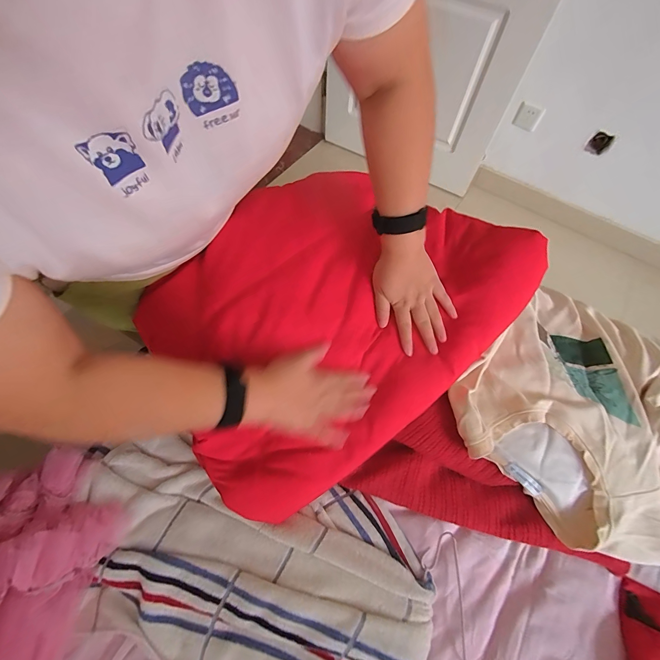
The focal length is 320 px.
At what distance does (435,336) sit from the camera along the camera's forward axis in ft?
1.557

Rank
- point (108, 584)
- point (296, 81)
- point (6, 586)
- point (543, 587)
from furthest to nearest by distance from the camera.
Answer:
point (543, 587), point (108, 584), point (6, 586), point (296, 81)

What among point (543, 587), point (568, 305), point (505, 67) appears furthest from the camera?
point (505, 67)

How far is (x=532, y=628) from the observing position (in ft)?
1.419

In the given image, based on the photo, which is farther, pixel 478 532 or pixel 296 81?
pixel 478 532

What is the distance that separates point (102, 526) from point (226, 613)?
0.199m

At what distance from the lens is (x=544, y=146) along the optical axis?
1.465 meters

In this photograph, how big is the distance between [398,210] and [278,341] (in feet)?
0.756

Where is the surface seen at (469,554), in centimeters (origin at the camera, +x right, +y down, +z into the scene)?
(20.5, 33.1, 47.1)

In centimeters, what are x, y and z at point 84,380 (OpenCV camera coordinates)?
(-18.3, 3.8, 23.9)

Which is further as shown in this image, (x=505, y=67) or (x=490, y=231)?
(x=505, y=67)

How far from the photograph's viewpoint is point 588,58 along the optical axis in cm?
129.5

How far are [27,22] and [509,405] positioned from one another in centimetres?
57.0

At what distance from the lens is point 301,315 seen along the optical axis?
1.495 feet

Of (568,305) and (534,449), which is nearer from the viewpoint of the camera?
(534,449)

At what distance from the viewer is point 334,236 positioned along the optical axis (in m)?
0.512

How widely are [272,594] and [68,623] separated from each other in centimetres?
24.7

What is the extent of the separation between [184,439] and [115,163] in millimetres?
428

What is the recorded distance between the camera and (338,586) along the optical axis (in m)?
0.414

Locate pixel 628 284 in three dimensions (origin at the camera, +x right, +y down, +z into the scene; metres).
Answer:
(1.316, -0.201, 1.411)

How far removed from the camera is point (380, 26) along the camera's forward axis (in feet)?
0.824

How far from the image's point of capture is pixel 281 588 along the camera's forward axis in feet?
1.353

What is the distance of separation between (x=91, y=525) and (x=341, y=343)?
407 millimetres
